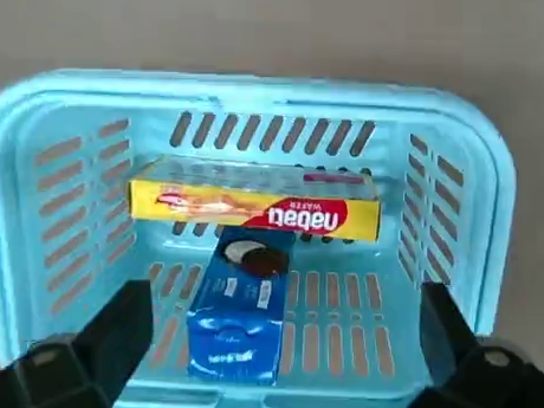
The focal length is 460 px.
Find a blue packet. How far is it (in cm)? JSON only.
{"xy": [234, 311], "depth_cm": 29.8}
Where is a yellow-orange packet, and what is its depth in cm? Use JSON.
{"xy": [254, 201], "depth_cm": 35.6}
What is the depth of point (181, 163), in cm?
42.0
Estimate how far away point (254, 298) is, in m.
0.312
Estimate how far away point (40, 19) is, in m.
0.423
